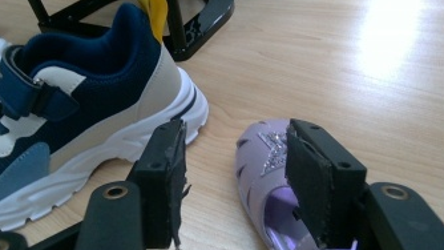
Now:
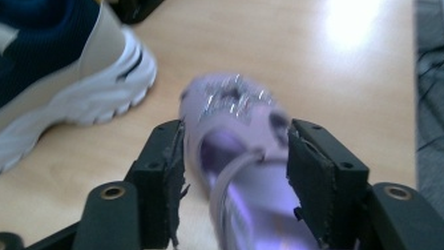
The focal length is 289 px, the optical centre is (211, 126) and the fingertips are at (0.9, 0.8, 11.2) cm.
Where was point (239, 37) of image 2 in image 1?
[290, 76]
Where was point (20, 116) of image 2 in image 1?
[77, 154]
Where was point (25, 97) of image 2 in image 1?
[84, 137]
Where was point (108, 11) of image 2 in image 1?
[168, 53]
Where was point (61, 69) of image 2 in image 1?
[121, 111]
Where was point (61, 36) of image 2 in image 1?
[125, 79]
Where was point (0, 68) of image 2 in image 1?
[65, 111]
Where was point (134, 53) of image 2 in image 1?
[189, 95]
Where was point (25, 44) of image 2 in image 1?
[91, 88]
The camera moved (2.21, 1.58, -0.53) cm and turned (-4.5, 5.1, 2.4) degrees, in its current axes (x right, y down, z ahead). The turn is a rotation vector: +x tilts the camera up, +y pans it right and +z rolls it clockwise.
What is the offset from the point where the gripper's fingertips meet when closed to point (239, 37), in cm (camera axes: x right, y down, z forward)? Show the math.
Same point in image 1: (290, 76)
Lens distortion: small
Corrected for the turn = (290, 76) rotated by (4.5, -5.1, -2.4) degrees = (261, 51)
Disparity in x = 261 - 239 = 22 px
Pixels from centre = 261 - 211 = 50 px
Depth = (focal length * move right - pixels from centre * move ahead) / disparity = (289 * 2.21 - 50 * (-0.53)) / 22 = (638.69 - (-26.5)) / 22 = 665.19 / 22 = 30.2 cm
Right of the camera = (x - centre x) * depth / focal length = (239 - 211) * 30.2 / 289 = 2.9 cm
Down from the camera = (y - centre y) * depth / focal length = (37 - 126) * 30.2 / 289 = -9.3 cm
From the fingertips = (right, down, depth) - fingertips = (2.9, -9.3, 30.2) - (0.9, 0.8, 11.2) = (2.0, -10.1, 19.0) cm
Is that point where the fingertips would close? no
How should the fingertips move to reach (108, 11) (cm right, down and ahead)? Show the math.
Same point in image 1: (168, 53)
Lens distortion: small
Corrected for the turn = (168, 53) rotated by (4.5, -5.1, -2.4) degrees = (136, 29)
Disparity in x = 136 - 108 = 28 px
Pixels from centre = 136 - 211 = -75 px
Depth = (focal length * move right - pixels from centre * move ahead) / disparity = (289 * 2.21 - (-75) * (-0.53)) / 28 = (638.69 - 39.75) / 28 = 598.94 / 28 = 21.4 cm
Right of the camera = (x - centre x) * depth / focal length = (108 - 211) * 21.4 / 289 = -7.6 cm
Down from the camera = (y - centre y) * depth / focal length = (11 - 126) * 21.4 / 289 = -8.5 cm
From the fingertips = (right, down, depth) - fingertips = (-7.6, -8.5, 21.4) - (0.9, 0.8, 11.2) = (-8.5, -9.3, 10.2) cm
Is that point where the fingertips would close? no
